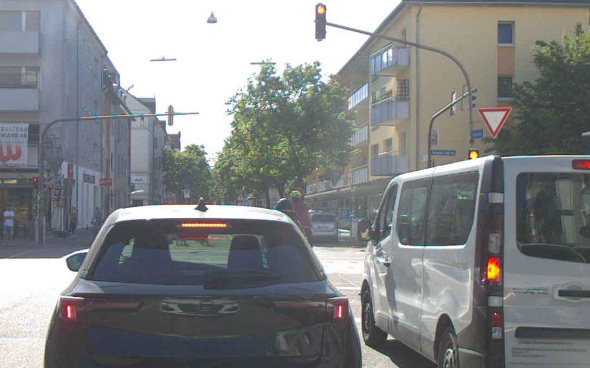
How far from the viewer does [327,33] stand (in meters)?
22.2

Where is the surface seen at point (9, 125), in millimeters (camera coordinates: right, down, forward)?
(-14266, -2799, 43400)

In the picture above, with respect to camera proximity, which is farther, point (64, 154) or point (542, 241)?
point (64, 154)

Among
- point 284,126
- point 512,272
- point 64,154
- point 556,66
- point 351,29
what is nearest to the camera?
point 512,272

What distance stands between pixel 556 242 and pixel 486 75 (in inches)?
1695

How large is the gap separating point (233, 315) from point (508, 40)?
49285mm

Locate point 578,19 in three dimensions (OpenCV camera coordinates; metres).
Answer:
(15.09, -8.33, 48.82)

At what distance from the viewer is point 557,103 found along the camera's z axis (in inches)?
1642

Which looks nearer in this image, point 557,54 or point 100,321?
point 100,321

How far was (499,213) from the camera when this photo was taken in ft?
21.1

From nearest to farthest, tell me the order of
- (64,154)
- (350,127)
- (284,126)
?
(64,154), (284,126), (350,127)

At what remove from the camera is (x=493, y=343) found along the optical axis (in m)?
6.40

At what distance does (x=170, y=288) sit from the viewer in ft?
14.8

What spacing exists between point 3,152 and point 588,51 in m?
28.0

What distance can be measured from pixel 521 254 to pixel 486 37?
43.6m

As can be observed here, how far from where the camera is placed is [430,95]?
48.0 metres

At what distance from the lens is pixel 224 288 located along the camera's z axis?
4.54 metres

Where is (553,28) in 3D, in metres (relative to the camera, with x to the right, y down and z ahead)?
(13.74, -7.93, 48.71)

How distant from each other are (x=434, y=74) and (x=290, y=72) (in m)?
12.6

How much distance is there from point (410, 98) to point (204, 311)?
44.4 metres

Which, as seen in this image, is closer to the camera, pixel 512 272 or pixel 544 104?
pixel 512 272

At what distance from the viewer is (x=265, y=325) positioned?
4.51 m

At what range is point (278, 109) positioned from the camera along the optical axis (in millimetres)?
55561
